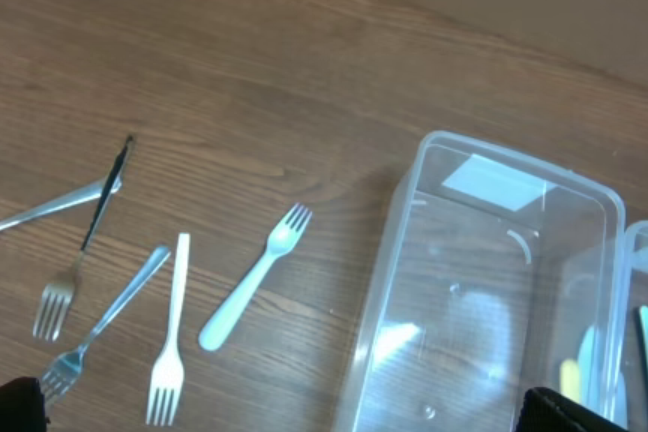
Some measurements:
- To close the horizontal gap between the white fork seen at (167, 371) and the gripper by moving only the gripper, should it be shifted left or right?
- Left.
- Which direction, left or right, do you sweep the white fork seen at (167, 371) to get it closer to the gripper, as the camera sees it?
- Right.
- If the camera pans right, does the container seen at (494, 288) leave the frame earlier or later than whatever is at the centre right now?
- Later.
